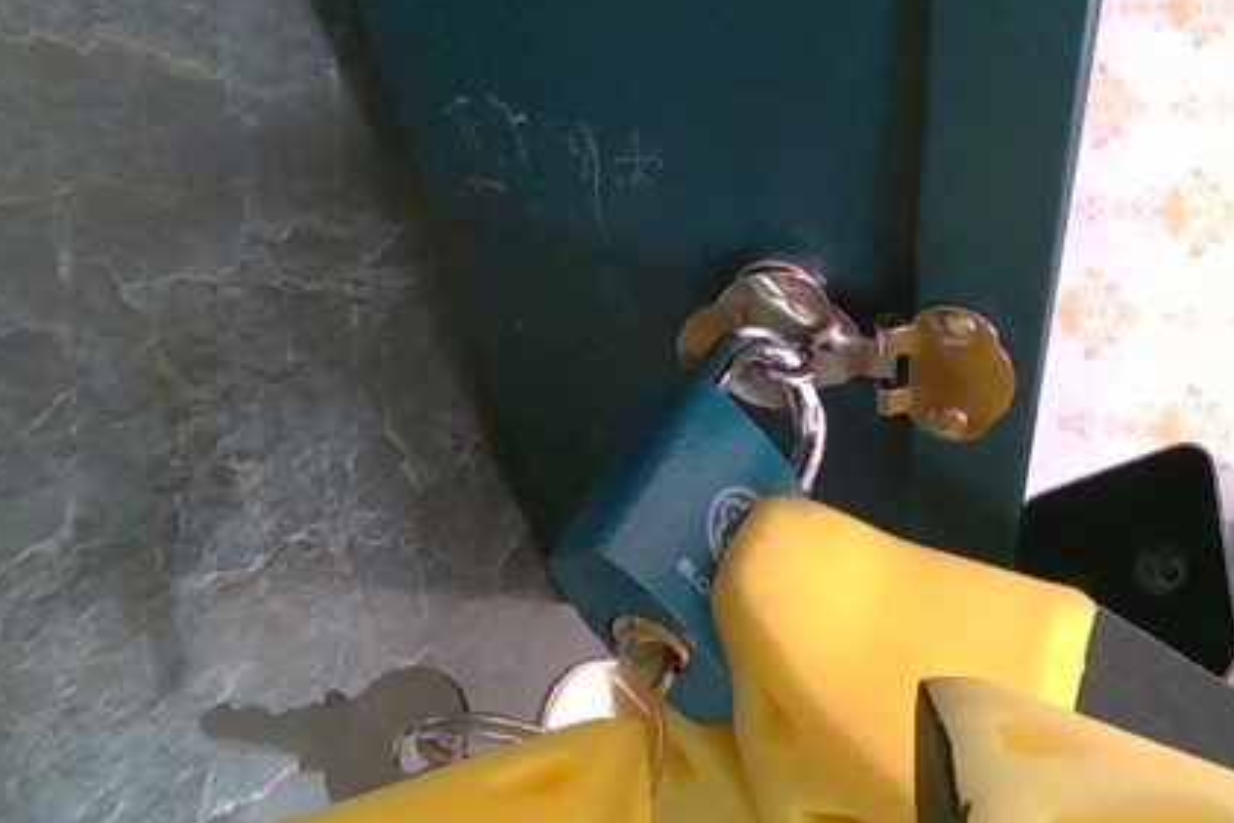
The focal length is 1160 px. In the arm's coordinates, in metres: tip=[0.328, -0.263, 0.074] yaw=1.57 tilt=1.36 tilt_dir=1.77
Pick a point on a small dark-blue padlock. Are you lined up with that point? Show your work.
Small dark-blue padlock: pixel (640, 555)
Going straight down, the gripper lands at: (131, 657)
Gap right in the picture ≈ 0.012 m
Gap up in the picture ≈ 0.009 m
Picture right, in the arm's axes = (cos(yaw), sin(yaw)) = (cos(1.57), sin(1.57)) = (0.001, 1.000)
Picture up, in the arm's axes = (-sin(yaw), cos(yaw)) = (-1.000, 0.001)
Move = gap right × picture right + gap up × picture up = 0.012 × (0.001, 1.000) + 0.009 × (-1.000, 0.001) = (-0.009, 0.012) m
Goal = tip + move = (0.328, -0.263) + (-0.009, 0.012) = (0.319, -0.251) m
Length of the move = √((-0.009)² + 0.012²) = 0.015 m
Lined up (within 0.02 m)? 0.015 < 0.02, so yes
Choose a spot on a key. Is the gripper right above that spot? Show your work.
Key: pixel (341, 736)
Going straight down, the gripper lands at: (131, 657)
Gap right in the picture ≈ 0.027 m
Gap up in the picture ≈ -0.027 m
Picture right, in the arm's axes = (cos(yaw), sin(yaw)) = (cos(1.57), sin(1.57)) = (0.001, 1.000)
Picture up, in the arm's axes = (-sin(yaw), cos(yaw)) = (-1.000, 0.001)
Move = gap right × picture right + gap up × picture up = 0.027 × (0.001, 1.000) + (-0.027) × (-1.000, 0.001) = (0.027, 0.027) m
Goal = tip + move = (0.328, -0.263) + (0.027, 0.027) = (0.355, -0.236) m
Length of the move = √(0.027² + 0.027²) = 0.038 m
Lined up (within 0.02 m)? 0.038 ≥ 0.02, so no
